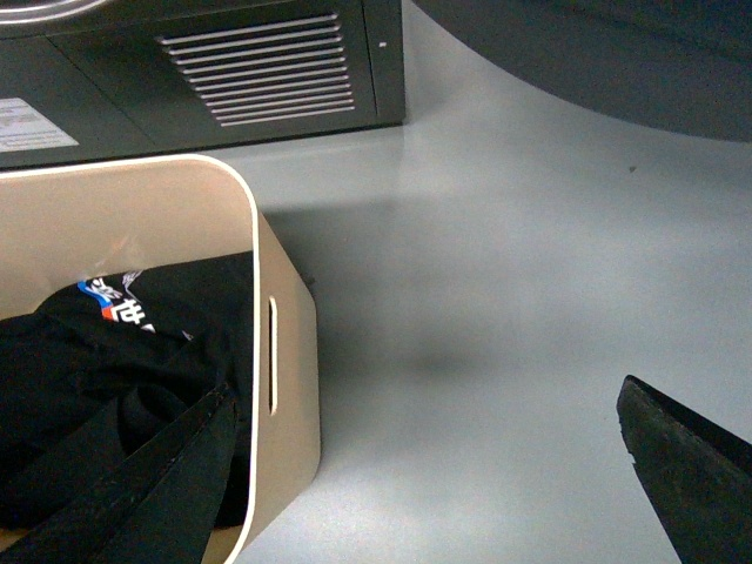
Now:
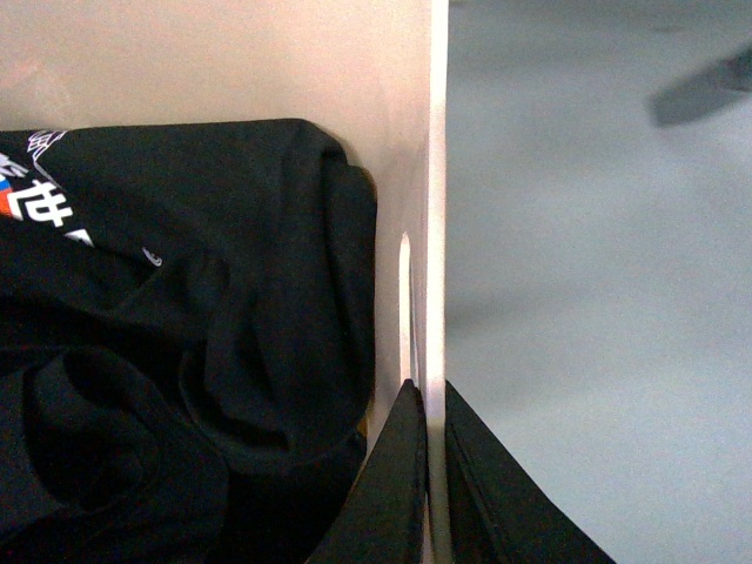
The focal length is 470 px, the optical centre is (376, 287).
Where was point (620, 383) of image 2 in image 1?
[538, 367]
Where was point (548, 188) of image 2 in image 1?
[457, 228]
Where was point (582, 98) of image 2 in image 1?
[474, 159]
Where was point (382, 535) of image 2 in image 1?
on the gripper
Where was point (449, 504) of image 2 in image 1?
on the gripper
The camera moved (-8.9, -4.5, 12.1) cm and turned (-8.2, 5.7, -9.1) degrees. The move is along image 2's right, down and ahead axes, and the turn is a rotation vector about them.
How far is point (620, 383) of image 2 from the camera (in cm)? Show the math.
Match in image 1: (538, 367)
Lens distortion: small
With the camera's turn undone = (538, 367) rotated by (8.2, -5.7, 9.1) degrees = (476, 318)
Disparity in x = 476 - 620 = -144 px
Pixels from centre = 476 - 376 = 100 px
Depth = (focal length * move right - pixels from centre * move ahead) / disparity = (470 * (-8.9) - 100 * 12.1) / (-144) = (-4183 - 1210) / (-144) = -5393 / (-144) = 37.5 cm
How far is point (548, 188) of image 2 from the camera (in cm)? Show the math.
Match in image 1: (457, 228)
Lens distortion: small
With the camera's turn undone = (457, 228) rotated by (8.2, -5.7, 9.1) degrees = (425, 170)
Disparity in x = 425 - 548 = -123 px
Pixels from centre = 425 - 376 = 49 px
Depth = (focal length * move right - pixels from centre * move ahead) / disparity = (470 * (-8.9) - 49 * 12.1) / (-123) = (-4183 - 592.9) / (-123) = -4775.9 / (-123) = 38.8 cm
